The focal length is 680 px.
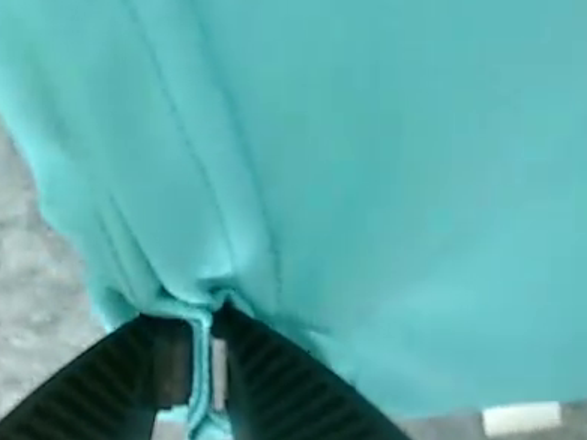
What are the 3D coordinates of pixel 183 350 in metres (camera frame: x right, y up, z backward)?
(-0.019, -0.022, -0.116)

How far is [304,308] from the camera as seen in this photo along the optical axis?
0.429 feet

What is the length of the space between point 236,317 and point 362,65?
48 millimetres

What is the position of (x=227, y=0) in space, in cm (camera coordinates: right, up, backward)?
(-1.0, 3.2, -9.8)

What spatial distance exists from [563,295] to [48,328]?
9.6 centimetres

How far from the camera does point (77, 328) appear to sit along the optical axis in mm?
119

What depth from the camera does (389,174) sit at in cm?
11.8

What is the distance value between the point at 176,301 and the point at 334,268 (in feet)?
0.097

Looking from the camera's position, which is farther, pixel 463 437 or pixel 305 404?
pixel 463 437

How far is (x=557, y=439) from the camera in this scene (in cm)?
16.8

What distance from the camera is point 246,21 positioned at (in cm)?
10.0

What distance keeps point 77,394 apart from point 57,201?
0.030 m

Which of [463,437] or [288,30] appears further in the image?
[463,437]

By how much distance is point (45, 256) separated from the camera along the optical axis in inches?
4.36

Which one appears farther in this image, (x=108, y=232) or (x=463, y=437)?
(x=463, y=437)

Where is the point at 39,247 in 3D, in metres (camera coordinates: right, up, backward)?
(-0.042, -0.005, -0.110)

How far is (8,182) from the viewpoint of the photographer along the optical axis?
10.3cm

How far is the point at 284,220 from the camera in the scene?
12.0 centimetres

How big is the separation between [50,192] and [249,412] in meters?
0.046

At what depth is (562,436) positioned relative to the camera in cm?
16.8

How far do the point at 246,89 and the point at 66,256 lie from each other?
0.133 ft
